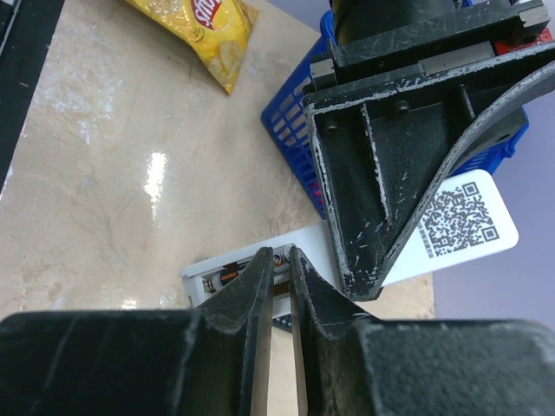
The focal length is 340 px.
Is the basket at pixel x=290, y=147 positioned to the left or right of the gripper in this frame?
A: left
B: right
B
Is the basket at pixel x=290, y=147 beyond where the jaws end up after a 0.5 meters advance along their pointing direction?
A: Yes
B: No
B
